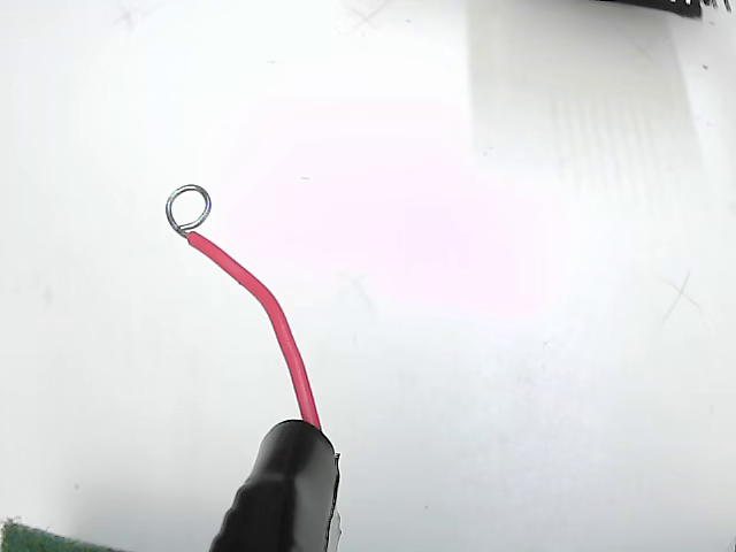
**Question:** Is the spot at (536, 388) in front of the spot at (704, 137), as seen from the camera? (yes/no)
**Answer:** Yes.

**Question:** Camera distance of the spot at (90, 47)? A rough figure will do.
**Answer:** 297 millimetres.

**Question:** How far does the camera sit from the spot at (62, 528)? A rough figure will do.
**Answer:** 217 millimetres.

